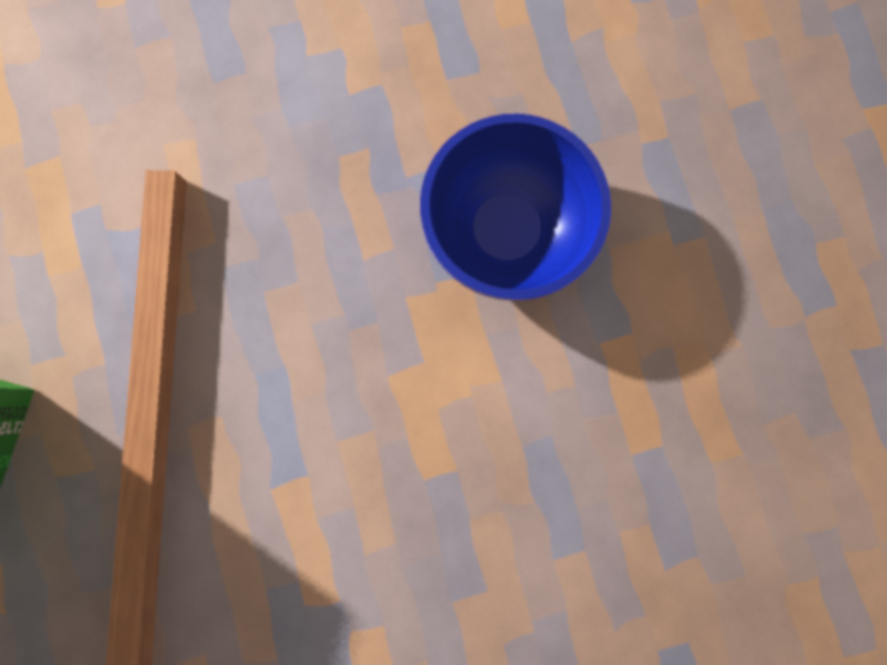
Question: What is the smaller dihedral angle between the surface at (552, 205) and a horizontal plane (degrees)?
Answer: 39

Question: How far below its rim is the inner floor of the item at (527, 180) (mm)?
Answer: 34

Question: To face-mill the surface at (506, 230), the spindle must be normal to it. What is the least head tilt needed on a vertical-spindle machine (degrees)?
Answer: 0

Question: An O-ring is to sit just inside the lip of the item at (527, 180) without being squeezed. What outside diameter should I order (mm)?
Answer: 74

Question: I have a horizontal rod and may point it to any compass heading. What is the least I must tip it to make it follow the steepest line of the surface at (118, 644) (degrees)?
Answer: 0

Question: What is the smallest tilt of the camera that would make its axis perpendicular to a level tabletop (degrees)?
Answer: 6

